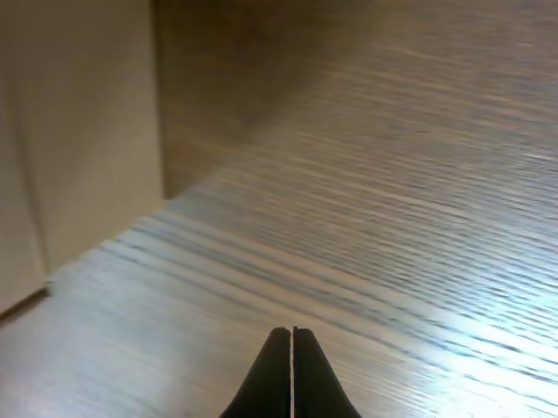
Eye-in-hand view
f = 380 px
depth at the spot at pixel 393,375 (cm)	16.4
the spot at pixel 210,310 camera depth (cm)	18.8
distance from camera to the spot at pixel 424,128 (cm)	12.3
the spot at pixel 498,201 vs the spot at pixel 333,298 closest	spot at pixel 498,201
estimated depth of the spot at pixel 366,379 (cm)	17.0
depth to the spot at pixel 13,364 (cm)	27.6
